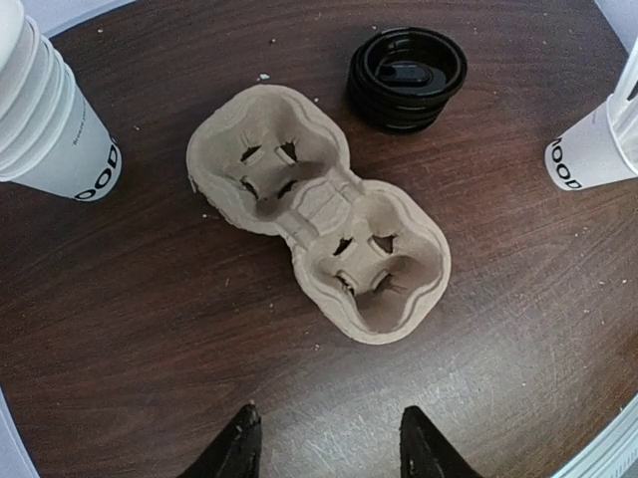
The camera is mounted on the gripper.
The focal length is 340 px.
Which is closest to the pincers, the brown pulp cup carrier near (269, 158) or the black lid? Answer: brown pulp cup carrier
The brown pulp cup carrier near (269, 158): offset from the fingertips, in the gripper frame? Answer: 5.2 cm to the left, 4.3 cm up and 21.6 cm forward
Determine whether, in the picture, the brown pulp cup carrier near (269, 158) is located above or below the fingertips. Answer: above
